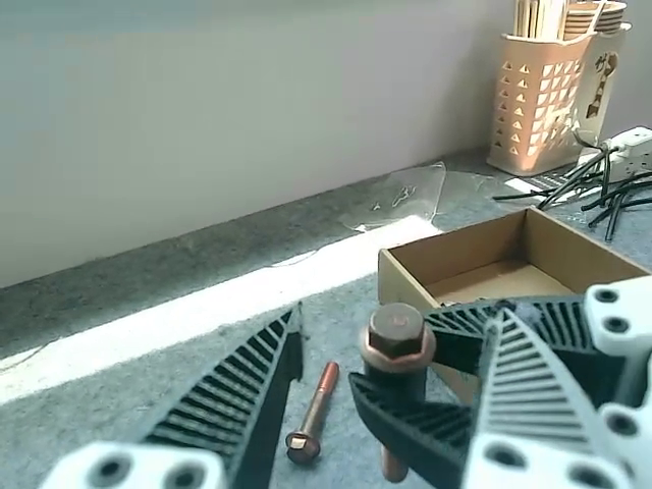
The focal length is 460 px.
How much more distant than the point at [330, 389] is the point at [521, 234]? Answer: About 105mm.
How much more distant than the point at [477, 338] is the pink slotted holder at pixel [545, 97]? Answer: About 387mm.
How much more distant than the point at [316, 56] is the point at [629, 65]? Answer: About 228mm.
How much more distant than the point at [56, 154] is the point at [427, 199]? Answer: About 102mm.
